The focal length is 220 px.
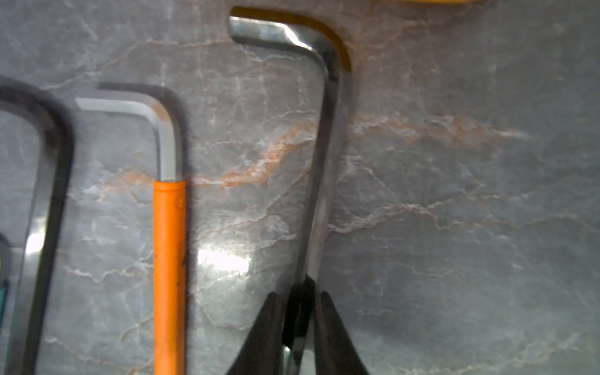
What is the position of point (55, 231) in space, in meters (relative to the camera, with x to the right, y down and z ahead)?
(-0.109, 0.018, 0.096)

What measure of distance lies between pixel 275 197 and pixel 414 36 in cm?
7.9

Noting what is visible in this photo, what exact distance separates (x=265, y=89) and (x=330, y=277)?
7.8cm

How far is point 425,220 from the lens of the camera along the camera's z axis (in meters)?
0.093

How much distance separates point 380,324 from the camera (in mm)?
99

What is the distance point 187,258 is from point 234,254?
0.021m

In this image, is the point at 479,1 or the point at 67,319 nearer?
the point at 479,1

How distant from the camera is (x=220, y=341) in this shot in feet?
0.336

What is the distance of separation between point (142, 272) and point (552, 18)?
189 mm

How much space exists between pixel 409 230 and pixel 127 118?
125 mm

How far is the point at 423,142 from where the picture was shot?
0.089 metres

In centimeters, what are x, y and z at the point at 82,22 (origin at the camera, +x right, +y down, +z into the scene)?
(-8.9, -6.3, 8.7)

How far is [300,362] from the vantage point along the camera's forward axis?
0.098 metres

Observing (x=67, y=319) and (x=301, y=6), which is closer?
(x=301, y=6)

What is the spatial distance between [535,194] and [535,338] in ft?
0.190

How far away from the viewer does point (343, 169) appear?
91mm

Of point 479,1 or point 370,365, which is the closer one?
point 479,1

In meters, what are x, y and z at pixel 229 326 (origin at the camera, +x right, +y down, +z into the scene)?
(-0.032, 0.059, 0.101)

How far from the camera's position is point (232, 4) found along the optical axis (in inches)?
3.32

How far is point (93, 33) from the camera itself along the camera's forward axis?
0.286ft

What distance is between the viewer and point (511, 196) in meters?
0.091
